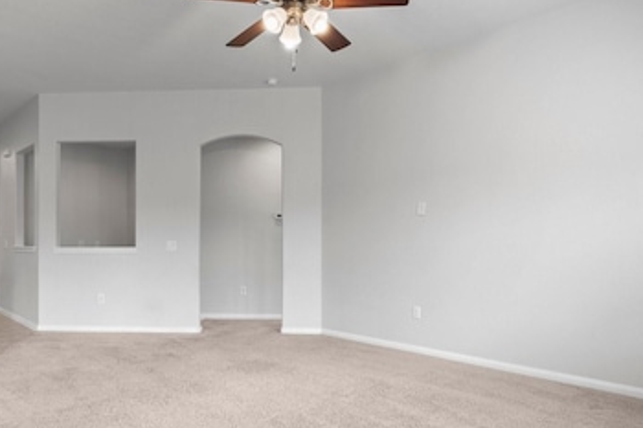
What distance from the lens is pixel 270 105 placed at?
550cm

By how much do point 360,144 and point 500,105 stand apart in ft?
4.71

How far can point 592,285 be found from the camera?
3716 mm

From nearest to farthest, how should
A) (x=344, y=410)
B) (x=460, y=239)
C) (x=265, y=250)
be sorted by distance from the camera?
(x=344, y=410) < (x=460, y=239) < (x=265, y=250)

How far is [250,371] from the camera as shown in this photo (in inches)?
150

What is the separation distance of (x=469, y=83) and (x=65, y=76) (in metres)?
3.96

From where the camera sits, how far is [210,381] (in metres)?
3.52

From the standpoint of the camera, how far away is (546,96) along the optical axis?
13.1 ft

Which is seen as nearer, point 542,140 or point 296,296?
point 542,140

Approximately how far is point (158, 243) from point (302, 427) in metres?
3.32

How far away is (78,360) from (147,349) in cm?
66

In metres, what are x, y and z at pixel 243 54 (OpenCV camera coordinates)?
(-0.75, -1.45, 4.43)

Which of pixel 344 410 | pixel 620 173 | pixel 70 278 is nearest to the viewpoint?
pixel 344 410

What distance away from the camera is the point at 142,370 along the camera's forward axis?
3.73 meters

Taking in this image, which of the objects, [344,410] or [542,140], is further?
[542,140]

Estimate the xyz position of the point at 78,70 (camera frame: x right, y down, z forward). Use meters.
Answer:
(-2.47, -1.43, 4.66)

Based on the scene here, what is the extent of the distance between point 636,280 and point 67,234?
21.8ft

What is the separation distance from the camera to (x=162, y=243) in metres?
5.37

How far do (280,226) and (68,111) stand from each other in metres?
2.97

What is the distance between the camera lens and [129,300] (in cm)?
528

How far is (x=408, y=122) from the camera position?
15.8 feet

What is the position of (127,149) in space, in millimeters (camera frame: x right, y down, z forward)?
(-3046, -985, 7230)

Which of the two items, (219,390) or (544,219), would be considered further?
(544,219)
